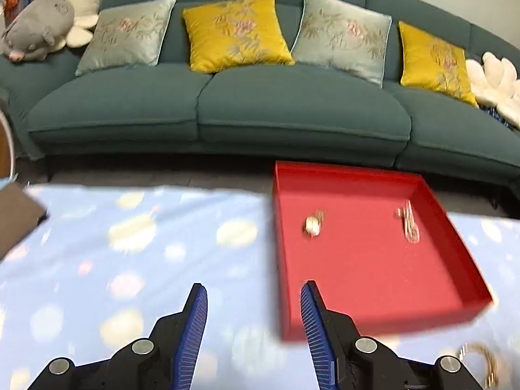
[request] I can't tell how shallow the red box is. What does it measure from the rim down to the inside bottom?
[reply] 4.7 cm.
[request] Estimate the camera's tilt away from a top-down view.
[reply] 52 deg.
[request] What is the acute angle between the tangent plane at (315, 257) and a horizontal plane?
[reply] 0 deg.
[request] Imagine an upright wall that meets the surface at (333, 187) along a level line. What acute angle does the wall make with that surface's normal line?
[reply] 83 deg.
